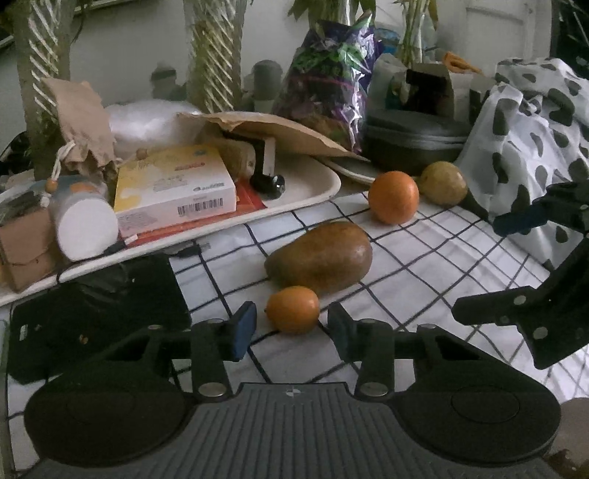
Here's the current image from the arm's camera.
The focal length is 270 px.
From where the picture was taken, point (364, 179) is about 302 millimetres away.
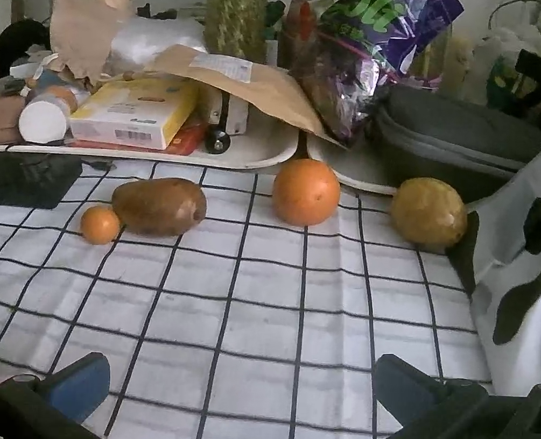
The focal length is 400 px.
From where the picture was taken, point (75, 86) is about 395 millimetres away.
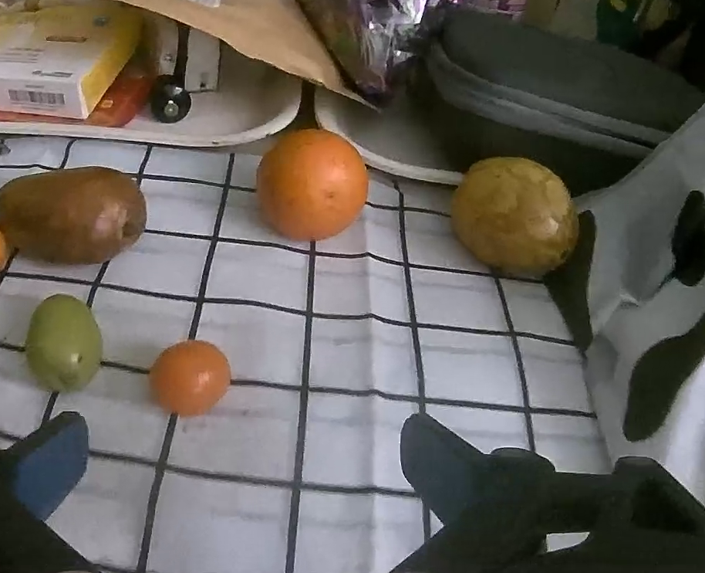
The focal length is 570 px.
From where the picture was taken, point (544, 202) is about 260 millimetres away.
